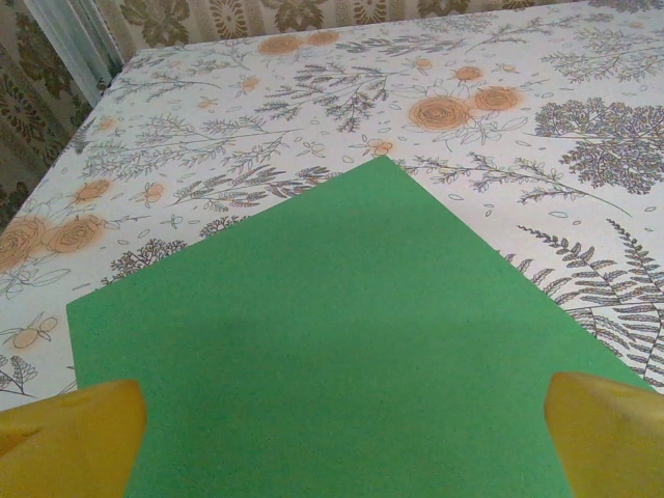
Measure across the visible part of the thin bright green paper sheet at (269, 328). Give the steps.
Real size ≈ 23.3 cm
Opposite edges: (71, 328), (581, 328)
Apparent size = 581 − 71 = 510 px
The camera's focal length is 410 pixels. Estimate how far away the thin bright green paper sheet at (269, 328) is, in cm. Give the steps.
Distance = focal length × real size ÷ apparent size = 410 × 23.3 ÷ 510 = 18.7 cm
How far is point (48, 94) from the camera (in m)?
0.372
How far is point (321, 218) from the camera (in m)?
0.223
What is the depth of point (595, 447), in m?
0.077
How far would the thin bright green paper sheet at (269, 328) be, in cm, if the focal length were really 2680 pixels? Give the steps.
Distance = focal length × real size ÷ apparent size = 2680 × 23.3 ÷ 510 = 122.4 cm
